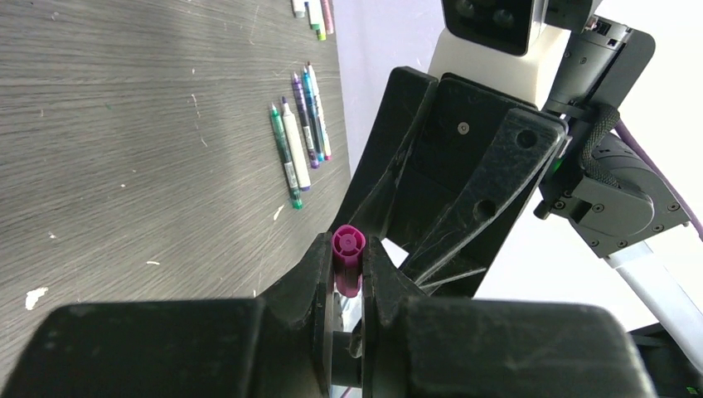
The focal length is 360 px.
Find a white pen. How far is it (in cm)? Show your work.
Location: (288, 118)
Endpoints: (283, 97), (306, 190)
Size in the image = sqrt((306 - 283)^2 + (190 - 97)^2) = 96 px
Real size ≈ 10.9 cm
Distance from the camera = focal length * real size / size in the image = 360 * 10.9 / 96 = 40.9 cm
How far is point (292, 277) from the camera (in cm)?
9.6
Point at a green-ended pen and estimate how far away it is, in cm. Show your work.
Location: (284, 151)
Endpoints: (272, 103), (299, 209)
Size in the image = sqrt((299 - 272)^2 + (209 - 103)^2) = 109 px
Real size ≈ 12.0 cm
Distance from the camera = focal length * real size / size in the image = 360 * 12.0 / 109 = 39.6 cm
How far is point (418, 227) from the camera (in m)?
0.196
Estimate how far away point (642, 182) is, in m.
0.221
